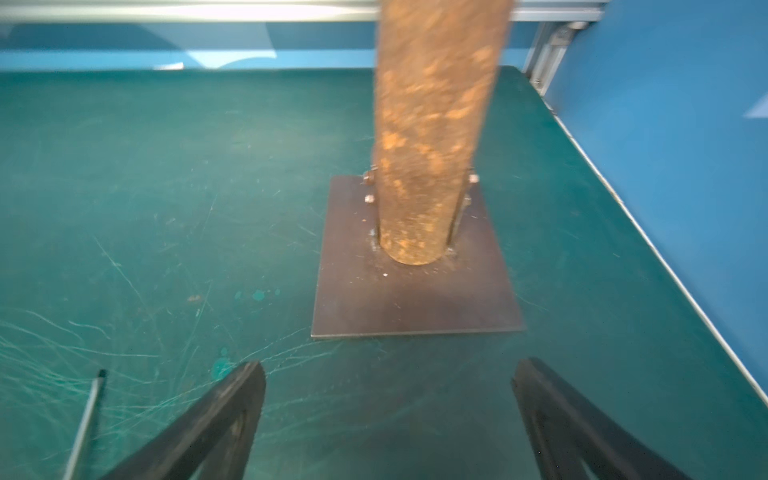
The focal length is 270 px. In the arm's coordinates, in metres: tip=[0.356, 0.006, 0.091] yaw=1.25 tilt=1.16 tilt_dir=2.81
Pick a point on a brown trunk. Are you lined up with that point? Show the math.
Brown trunk: at (432, 145)
Spot straight below the gripper: (388, 415)
Offset right in the picture ≈ 0.015 m
Offset up in the picture ≈ 0.084 m
Picture right, in the arm's axes = (cos(yaw), sin(yaw)) = (cos(1.25), sin(1.25)) = (0.315, 0.949)
Picture up, in the arm's axes = (-sin(yaw), cos(yaw)) = (-0.949, 0.315)
Move = offset right * picture right + offset up * picture up = 0.015 * (0.315, 0.949) + 0.084 * (-0.949, 0.315) = (-0.075, 0.041) m
New position = tip + move = (0.356, 0.006) + (-0.075, 0.041) = (0.281, 0.047) m
Length of the move = sqrt((-0.075)^2 + 0.041^2) = 0.085 m
Lined up (within 0.02 m)? 0.085 >= 0.02, so no
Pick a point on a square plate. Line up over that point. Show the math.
Square plate: at (415, 299)
Spot straight below the gripper: (388, 415)
Offset right in the picture ≈ 0.020 m
Offset up in the picture ≈ 0.067 m
Picture right, in the arm's axes = (cos(yaw), sin(yaw)) = (cos(1.25), sin(1.25)) = (0.315, 0.949)
Picture up, in the arm's axes = (-sin(yaw), cos(yaw)) = (-0.949, 0.315)
Move = offset right * picture right + offset up * picture up = 0.020 * (0.315, 0.949) + 0.067 * (-0.949, 0.315) = (-0.057, 0.040) m
New position = tip + move = (0.356, 0.006) + (-0.057, 0.040) = (0.299, 0.046) m
Length of the move = sqrt((-0.057)^2 + 0.040^2) = 0.070 m
Lined up already (within 0.02 m)? 0.070 >= 0.02, so no
